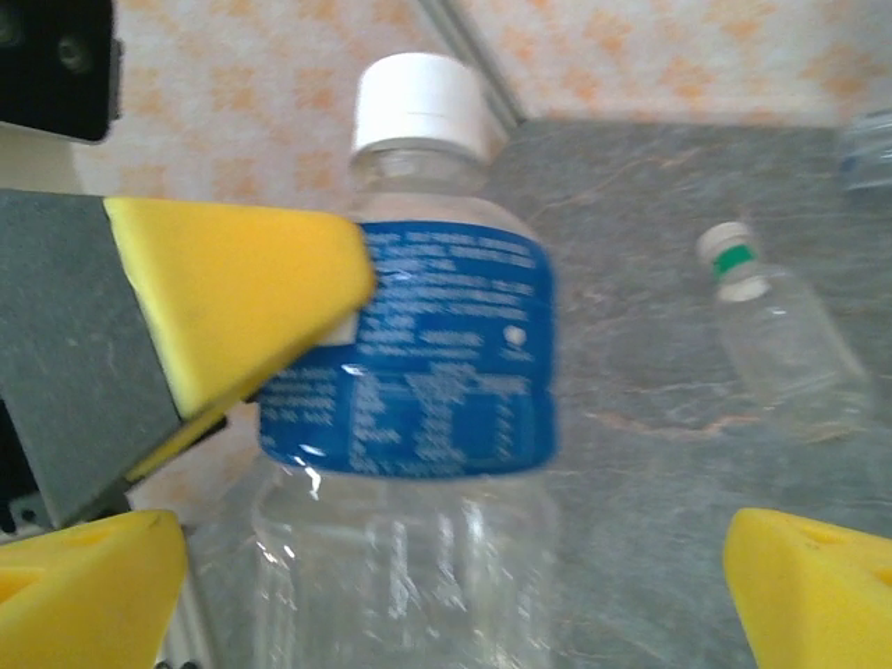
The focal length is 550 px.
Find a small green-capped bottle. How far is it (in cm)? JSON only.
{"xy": [781, 335], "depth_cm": 32.9}
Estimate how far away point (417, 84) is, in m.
0.117
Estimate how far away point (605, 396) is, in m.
0.436
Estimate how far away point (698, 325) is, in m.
0.422
